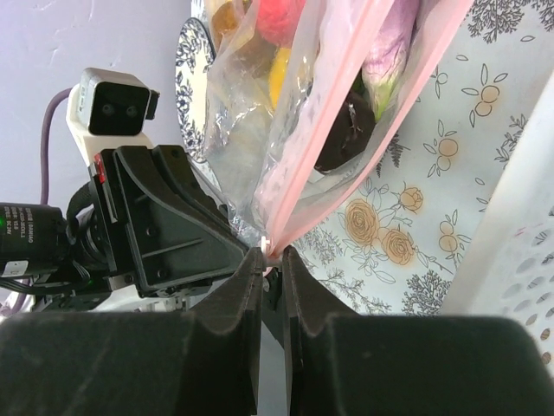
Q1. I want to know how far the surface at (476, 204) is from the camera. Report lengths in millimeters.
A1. about 198 millimeters

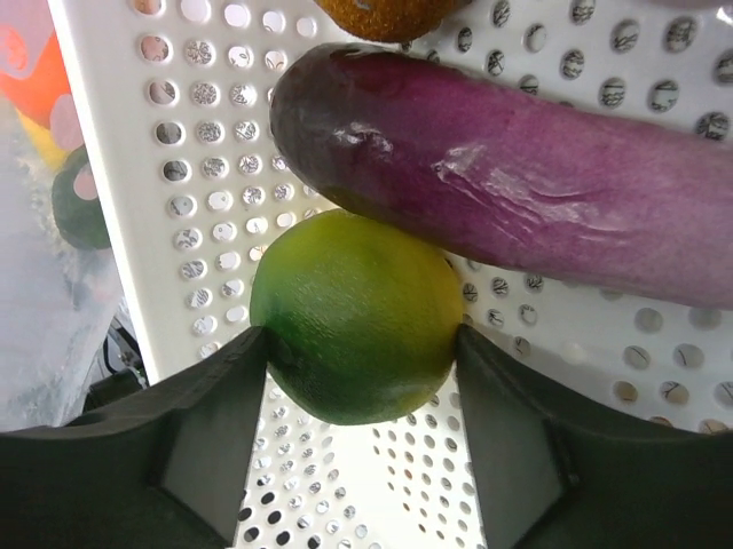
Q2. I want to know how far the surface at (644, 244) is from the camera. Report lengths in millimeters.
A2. about 79 millimeters

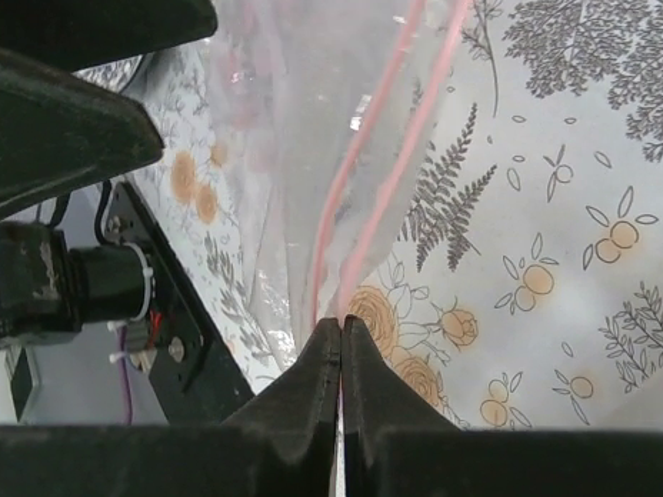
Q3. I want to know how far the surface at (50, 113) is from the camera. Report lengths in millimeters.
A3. about 106 millimeters

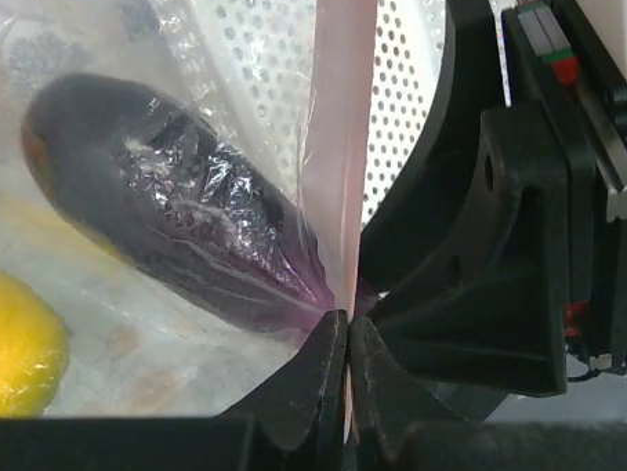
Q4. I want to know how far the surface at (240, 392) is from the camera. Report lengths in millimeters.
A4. about 359 millimeters

